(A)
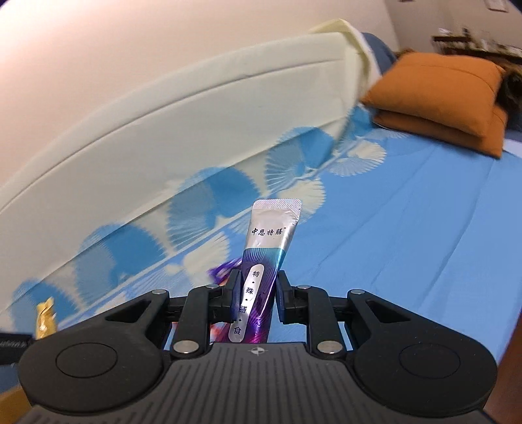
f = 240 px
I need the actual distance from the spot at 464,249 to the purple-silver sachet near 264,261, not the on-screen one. 411 millimeters.
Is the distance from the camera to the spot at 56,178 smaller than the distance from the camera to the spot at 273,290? Nope.
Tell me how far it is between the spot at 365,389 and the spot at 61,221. 655 millimeters.
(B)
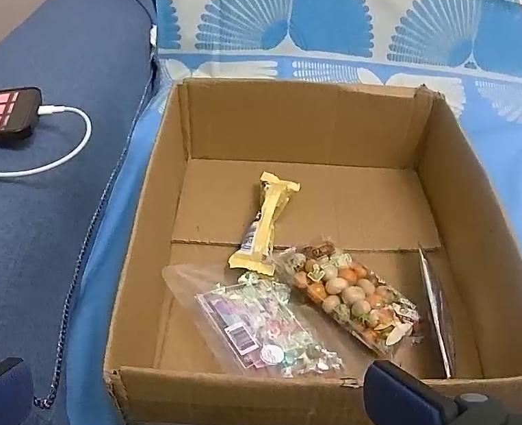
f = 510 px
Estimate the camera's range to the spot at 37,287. 359 millimeters.
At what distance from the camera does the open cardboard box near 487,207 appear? 396 millimeters.
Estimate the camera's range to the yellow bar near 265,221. 459 millimeters.
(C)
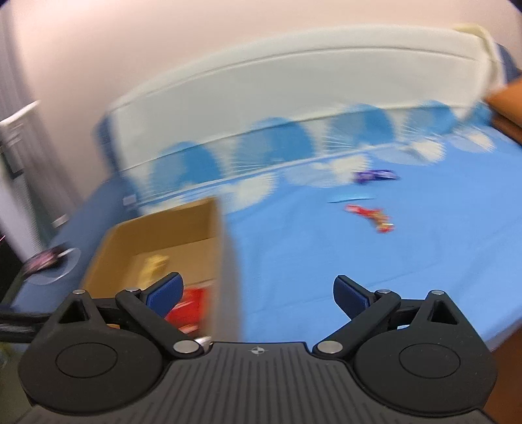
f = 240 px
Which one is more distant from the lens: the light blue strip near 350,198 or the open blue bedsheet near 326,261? The light blue strip.
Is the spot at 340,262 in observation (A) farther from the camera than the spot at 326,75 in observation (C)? Nope.
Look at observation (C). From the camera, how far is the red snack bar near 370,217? 504 millimeters.
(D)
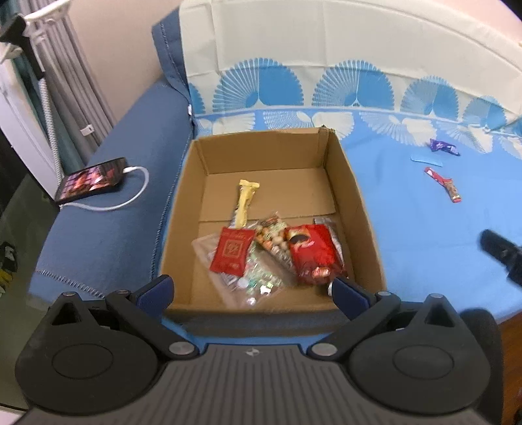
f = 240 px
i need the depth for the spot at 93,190 352 millimeters.
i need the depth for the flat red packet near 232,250 379 millimeters.
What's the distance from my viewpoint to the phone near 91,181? 364 millimeters.
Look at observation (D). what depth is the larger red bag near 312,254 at 356 millimeters.
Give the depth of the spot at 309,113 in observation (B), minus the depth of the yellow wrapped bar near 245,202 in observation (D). 85 millimeters.
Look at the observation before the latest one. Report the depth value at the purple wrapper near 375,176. 596 millimeters.
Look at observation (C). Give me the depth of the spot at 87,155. 901 millimeters.
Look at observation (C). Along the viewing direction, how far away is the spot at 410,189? 531 millimeters.
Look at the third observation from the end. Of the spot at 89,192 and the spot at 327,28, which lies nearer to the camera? The spot at 89,192.
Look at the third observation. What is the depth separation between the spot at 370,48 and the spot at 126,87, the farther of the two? 167 millimeters.
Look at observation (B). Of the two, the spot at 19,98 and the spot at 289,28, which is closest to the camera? The spot at 19,98.
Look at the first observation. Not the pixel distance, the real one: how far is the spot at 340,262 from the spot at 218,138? 421 millimeters.
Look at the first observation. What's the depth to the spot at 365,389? 40 millimeters.
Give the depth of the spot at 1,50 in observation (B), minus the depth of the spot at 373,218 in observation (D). 70 millimeters.
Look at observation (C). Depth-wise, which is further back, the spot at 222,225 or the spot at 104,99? The spot at 104,99.
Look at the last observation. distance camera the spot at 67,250 294 millimeters.
